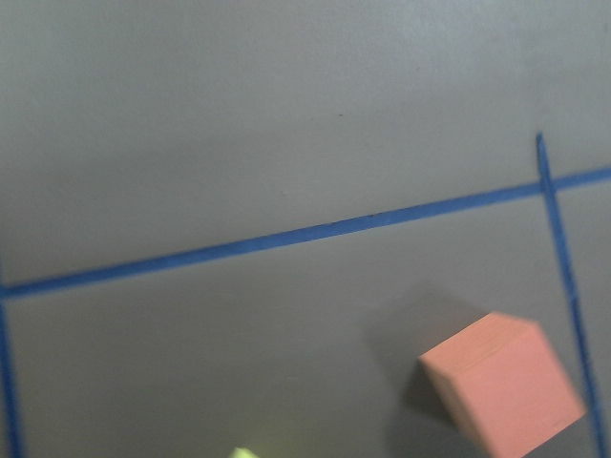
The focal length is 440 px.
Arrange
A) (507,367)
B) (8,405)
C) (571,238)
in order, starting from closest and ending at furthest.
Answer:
(507,367) → (8,405) → (571,238)

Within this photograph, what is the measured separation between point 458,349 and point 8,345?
0.303 metres

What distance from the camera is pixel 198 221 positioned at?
1.032 ft

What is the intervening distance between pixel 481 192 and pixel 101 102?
0.284 meters

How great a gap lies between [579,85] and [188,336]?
1.142 feet

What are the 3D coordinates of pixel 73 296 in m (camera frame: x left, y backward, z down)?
(0.159, -0.305, 0.045)

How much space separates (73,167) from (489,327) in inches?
12.12

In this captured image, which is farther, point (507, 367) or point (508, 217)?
point (508, 217)

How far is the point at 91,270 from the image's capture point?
1.008ft

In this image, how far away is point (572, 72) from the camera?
1.123 feet

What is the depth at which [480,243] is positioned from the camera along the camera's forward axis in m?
0.327

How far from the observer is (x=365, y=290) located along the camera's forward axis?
318 millimetres

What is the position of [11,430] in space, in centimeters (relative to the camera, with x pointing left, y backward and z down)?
(19.7, -29.5, 13.4)

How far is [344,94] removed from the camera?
329mm

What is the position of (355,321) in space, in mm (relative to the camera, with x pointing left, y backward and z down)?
(-35, -316, 64)

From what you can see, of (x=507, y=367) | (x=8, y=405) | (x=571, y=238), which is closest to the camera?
(x=507, y=367)

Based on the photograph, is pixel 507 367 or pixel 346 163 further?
pixel 346 163

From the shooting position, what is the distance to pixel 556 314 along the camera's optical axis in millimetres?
326

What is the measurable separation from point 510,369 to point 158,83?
30.0 centimetres

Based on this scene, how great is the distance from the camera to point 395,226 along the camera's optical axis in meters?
0.323

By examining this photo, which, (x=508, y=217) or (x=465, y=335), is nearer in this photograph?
(x=465, y=335)

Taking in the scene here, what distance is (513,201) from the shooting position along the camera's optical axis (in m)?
0.331

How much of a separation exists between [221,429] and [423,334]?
15.5 cm
